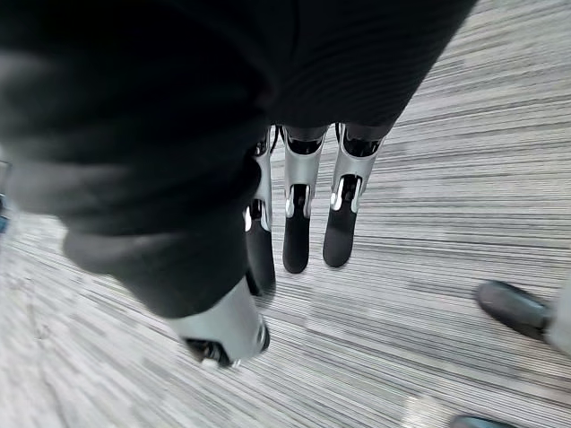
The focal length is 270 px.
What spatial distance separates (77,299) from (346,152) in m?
1.828

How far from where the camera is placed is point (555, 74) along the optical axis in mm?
499

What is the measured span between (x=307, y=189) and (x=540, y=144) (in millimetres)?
574

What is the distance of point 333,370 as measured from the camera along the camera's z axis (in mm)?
596

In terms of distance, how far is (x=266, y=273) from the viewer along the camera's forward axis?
0.124 metres

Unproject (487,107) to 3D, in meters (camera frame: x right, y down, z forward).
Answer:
(0.397, -0.210, 0.549)

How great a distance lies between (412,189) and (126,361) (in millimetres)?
1189

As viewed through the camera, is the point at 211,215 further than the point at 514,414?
No

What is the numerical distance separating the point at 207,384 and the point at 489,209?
853mm

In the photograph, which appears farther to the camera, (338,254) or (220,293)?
(338,254)

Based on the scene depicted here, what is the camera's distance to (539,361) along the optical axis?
43.3 centimetres

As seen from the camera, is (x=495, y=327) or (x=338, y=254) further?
(x=495, y=327)

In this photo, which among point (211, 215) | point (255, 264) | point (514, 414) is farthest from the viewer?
point (514, 414)

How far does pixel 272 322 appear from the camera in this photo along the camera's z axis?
0.718 m

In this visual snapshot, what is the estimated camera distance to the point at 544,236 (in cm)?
46.4

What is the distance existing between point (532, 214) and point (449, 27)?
577mm

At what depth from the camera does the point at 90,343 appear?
123.8 cm

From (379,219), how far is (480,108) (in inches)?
11.41

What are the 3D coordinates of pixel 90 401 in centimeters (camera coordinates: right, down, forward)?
(-84.9, 81.4, 111.2)

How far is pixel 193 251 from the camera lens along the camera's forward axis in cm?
6.4

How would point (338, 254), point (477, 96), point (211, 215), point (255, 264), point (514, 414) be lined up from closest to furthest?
1. point (211, 215)
2. point (255, 264)
3. point (338, 254)
4. point (514, 414)
5. point (477, 96)

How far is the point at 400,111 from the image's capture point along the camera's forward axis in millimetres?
88

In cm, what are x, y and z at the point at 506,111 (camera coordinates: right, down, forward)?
(42.0, -19.4, 53.0)
